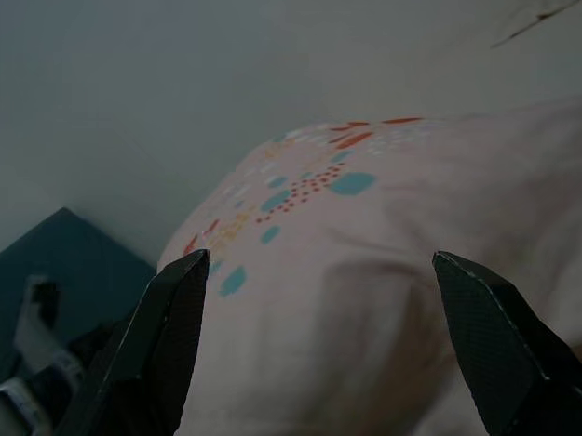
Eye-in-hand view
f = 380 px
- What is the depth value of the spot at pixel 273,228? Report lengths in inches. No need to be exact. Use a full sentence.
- The distance between the lens and the spot at pixel 273,228 is 10 in.
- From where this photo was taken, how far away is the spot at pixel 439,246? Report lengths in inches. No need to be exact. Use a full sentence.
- The spot at pixel 439,246 has a depth from the camera of 7 in.
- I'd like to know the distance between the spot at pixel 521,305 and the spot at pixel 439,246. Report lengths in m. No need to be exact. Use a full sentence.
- The actual distance between the spot at pixel 521,305 and the spot at pixel 439,246 is close to 0.10 m.
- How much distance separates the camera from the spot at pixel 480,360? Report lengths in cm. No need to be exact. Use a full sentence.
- From the lens, the spot at pixel 480,360 is about 9 cm away.
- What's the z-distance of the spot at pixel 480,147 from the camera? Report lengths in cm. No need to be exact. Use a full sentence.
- In this image, the depth of the spot at pixel 480,147 is roughly 20 cm.
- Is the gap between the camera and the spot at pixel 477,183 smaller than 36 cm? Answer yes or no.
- Yes.
